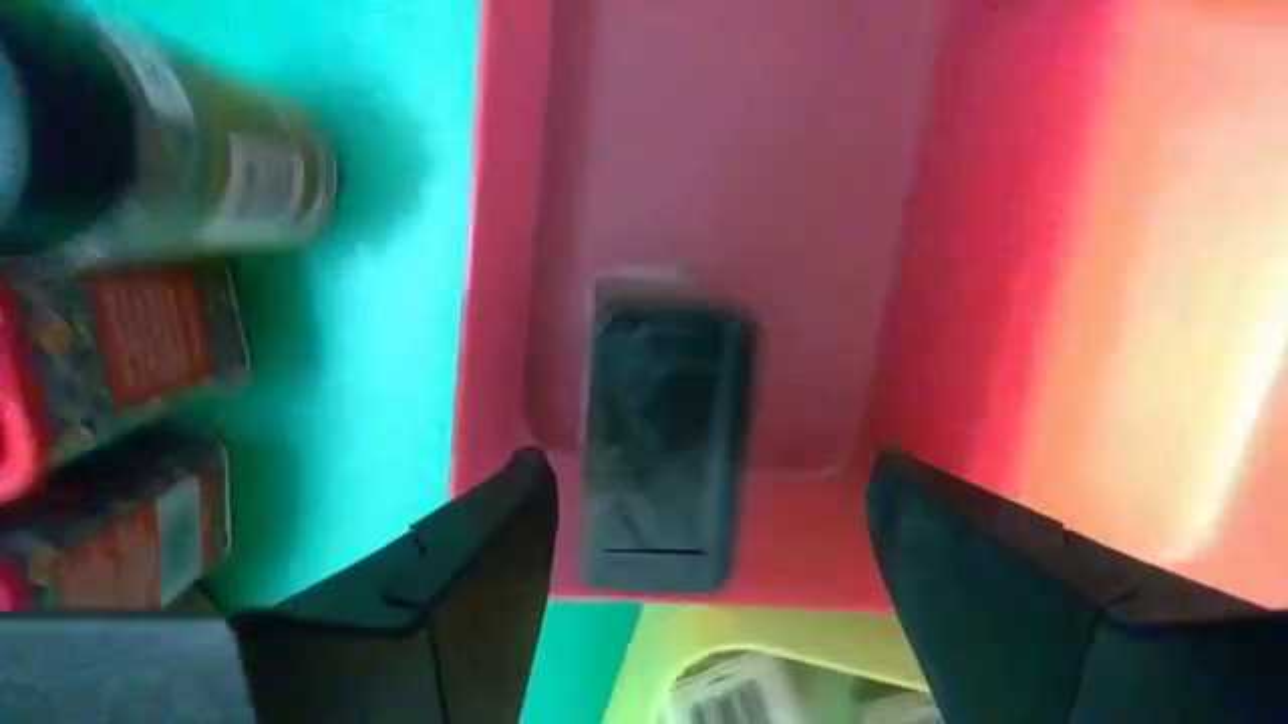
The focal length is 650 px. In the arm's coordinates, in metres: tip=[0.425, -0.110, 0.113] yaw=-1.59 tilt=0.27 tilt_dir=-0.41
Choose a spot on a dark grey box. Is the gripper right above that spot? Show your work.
Dark grey box: at (665, 453)
Spot straight below the gripper: (693, 459)
Offset right in the picture ~ -0.005 m
Offset up in the picture ~ 0.002 m
Picture right, in the arm's axes = (cos(yaw), sin(yaw)) = (cos(-1.59), sin(-1.59)) = (-0.019, -1.000)
Picture up, in the arm's axes = (-sin(yaw), cos(yaw)) = (1.000, -0.019)
Move = offset right * picture right + offset up * picture up = -0.005 * (-0.019, -1.000) + 0.002 * (1.000, -0.019) = (0.002, 0.005) m
Target = tip + move = (0.425, -0.110) + (0.002, 0.005) = (0.427, -0.105) m
Length of the move = sqrt(0.002**2 + 0.005**2) = 0.005 m
Lined up (within 0.02 m)? 0.005 < 0.02, so yes
